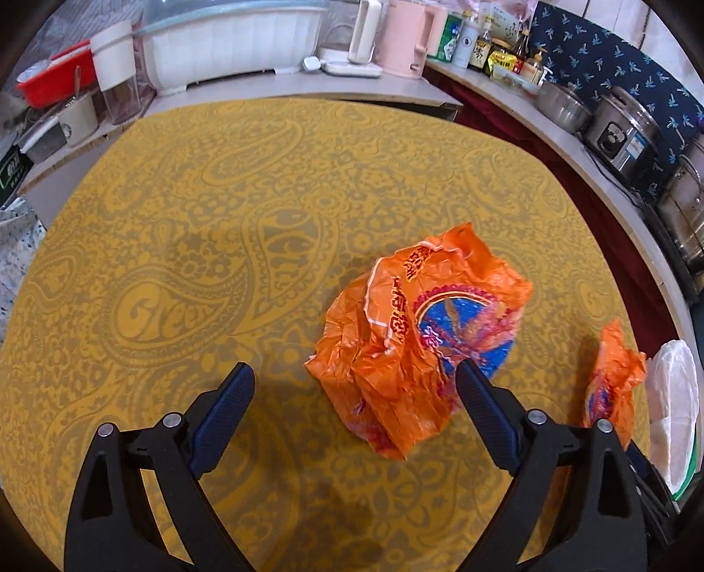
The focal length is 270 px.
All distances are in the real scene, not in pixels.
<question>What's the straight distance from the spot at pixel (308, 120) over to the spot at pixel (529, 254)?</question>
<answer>Roughly 27.4 centimetres.</answer>
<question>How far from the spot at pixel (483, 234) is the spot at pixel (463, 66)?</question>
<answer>Roughly 85.8 centimetres.</answer>
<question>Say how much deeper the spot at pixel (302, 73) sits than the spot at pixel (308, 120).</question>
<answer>Roughly 18.4 centimetres.</answer>
